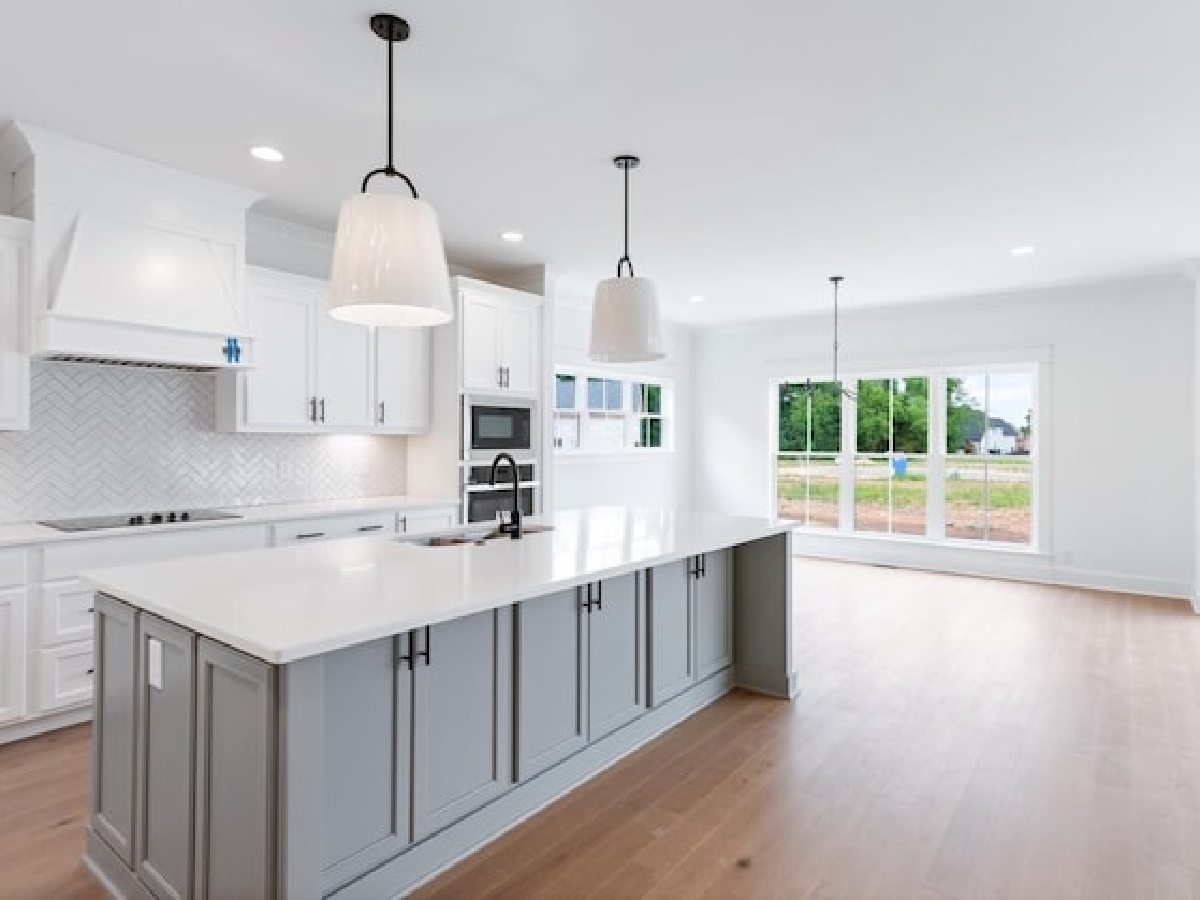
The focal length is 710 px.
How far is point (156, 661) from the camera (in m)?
1.965
